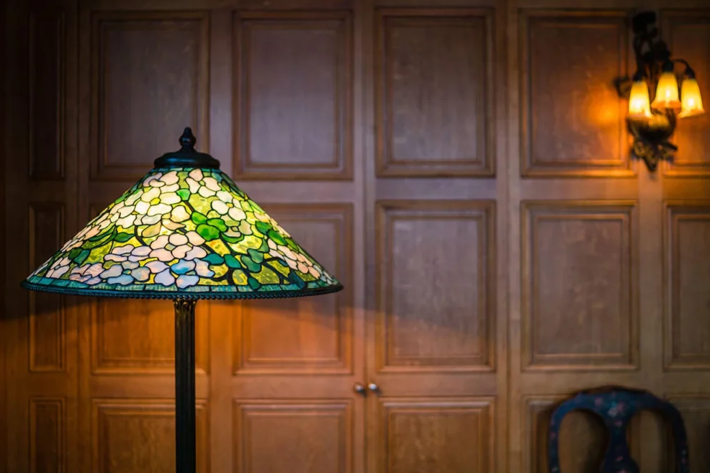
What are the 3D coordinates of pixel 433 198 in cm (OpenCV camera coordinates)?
(29, -14, 198)

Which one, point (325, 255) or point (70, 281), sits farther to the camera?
point (325, 255)

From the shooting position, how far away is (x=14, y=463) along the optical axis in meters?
1.95

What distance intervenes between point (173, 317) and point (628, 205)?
1.72 metres

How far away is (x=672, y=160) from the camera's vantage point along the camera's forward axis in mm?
1981

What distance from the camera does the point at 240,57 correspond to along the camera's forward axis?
1.98 m

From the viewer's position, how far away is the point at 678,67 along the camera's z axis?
1977mm

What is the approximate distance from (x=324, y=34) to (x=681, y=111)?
1285 mm

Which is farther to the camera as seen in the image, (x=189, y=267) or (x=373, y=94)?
(x=373, y=94)

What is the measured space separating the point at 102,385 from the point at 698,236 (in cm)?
225

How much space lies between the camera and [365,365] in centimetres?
196

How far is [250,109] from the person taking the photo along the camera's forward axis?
6.49 ft

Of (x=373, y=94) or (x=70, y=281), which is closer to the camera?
(x=70, y=281)

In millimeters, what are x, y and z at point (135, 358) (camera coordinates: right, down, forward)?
(-799, 444, 1965)

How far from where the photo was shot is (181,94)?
1.98 meters

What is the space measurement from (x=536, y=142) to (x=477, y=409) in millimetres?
1004

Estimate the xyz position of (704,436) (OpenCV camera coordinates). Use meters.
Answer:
(1.28, 0.73, 1.98)

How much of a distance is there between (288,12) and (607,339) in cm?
168

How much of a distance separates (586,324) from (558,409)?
0.33 m

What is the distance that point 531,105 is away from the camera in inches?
78.3

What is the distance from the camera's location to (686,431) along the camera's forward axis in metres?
1.98
